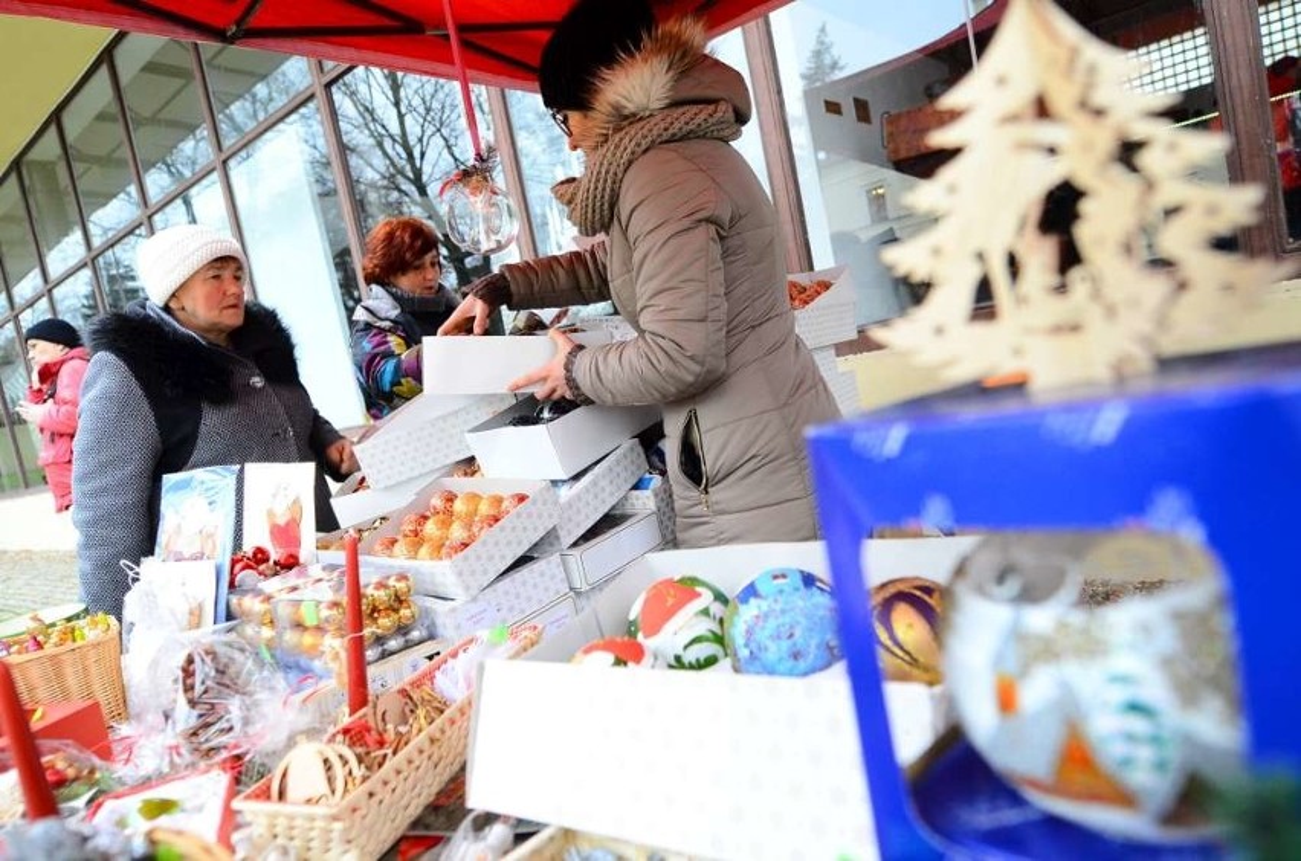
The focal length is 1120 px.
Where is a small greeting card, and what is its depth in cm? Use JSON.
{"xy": [200, 522], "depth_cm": 187.3}
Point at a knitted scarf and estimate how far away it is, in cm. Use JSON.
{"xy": [629, 148], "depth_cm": 164.8}
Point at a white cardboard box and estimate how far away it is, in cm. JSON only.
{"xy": [481, 550], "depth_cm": 170.9}
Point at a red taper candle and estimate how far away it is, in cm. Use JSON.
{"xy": [355, 626], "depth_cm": 130.6}
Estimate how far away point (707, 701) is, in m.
1.047
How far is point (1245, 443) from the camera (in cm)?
73.4
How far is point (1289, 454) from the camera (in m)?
0.726
